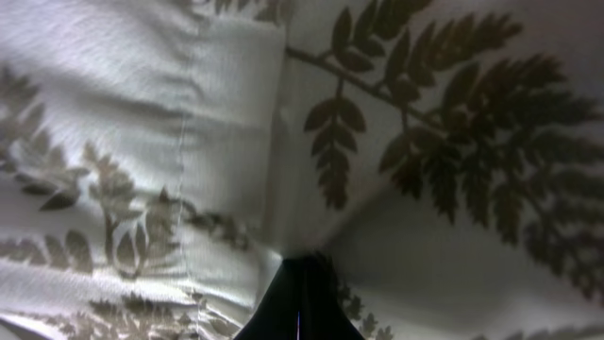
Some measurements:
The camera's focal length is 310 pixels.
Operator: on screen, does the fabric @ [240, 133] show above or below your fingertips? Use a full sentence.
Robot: In the shot, the fabric @ [240, 133] is above the fingertips.
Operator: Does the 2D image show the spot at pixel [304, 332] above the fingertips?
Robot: No.
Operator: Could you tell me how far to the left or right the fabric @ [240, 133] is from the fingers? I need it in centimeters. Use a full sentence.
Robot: The TCP must translate sideways to align with the fabric, by 1.4 cm to the left.
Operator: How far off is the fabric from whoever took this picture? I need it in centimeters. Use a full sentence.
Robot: The z-distance from the camera to the fabric is 7.3 cm.
